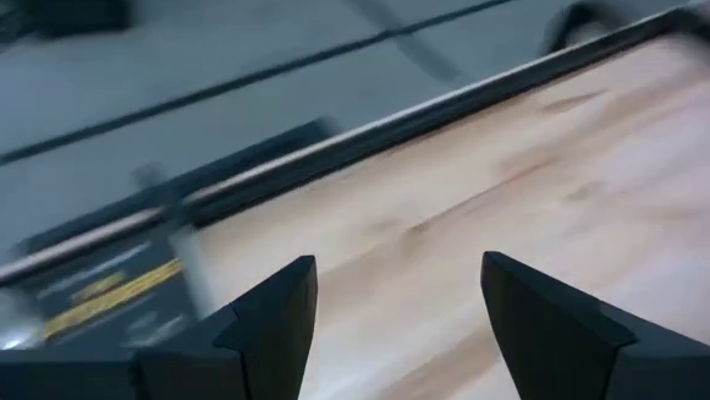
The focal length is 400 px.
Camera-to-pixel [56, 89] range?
1.80 meters
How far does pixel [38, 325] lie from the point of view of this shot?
0.29 meters
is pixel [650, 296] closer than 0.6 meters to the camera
Yes
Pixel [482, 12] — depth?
2.28 meters
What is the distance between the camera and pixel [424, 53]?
2.02 meters
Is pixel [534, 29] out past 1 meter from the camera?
Yes
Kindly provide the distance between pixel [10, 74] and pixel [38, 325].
2.20 meters
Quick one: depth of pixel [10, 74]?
1.86 meters
